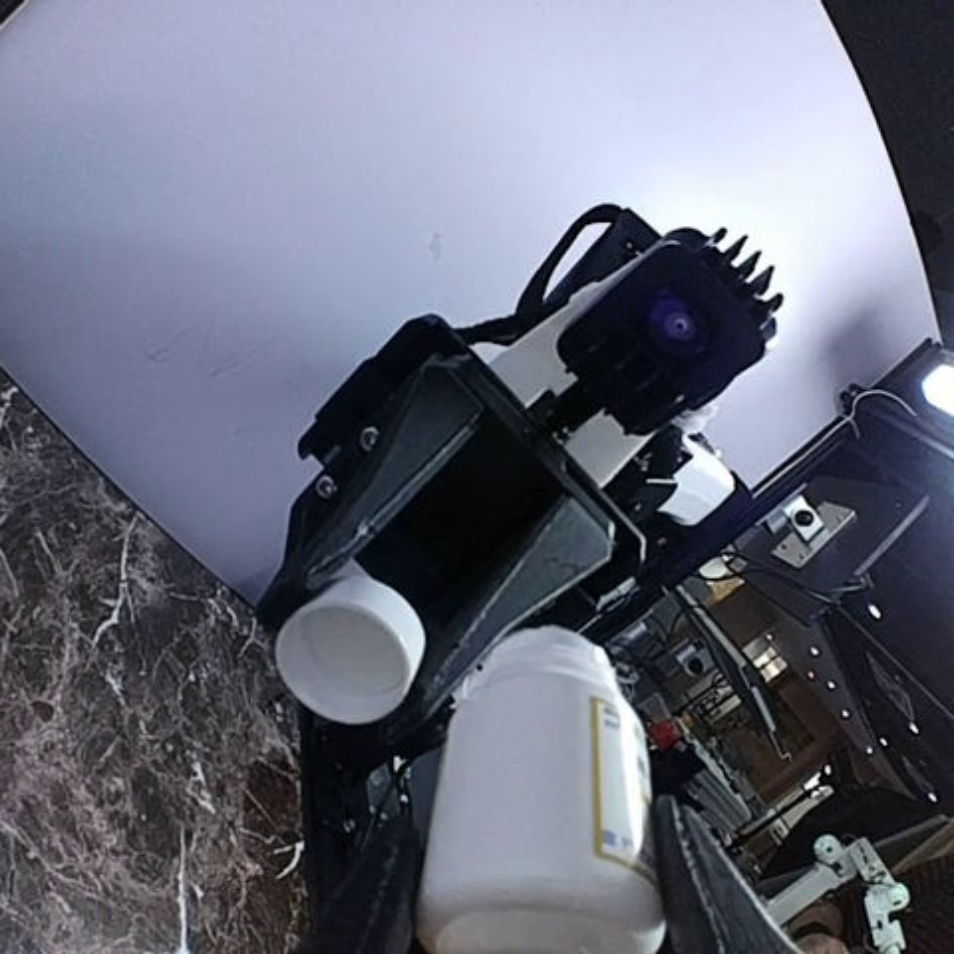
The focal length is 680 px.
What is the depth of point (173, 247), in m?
0.578
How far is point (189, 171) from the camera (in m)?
0.552
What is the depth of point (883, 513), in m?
0.794
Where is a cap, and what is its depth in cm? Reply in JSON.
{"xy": [350, 656], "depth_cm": 12.8}
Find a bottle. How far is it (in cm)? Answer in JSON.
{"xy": [541, 815], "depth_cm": 7.9}
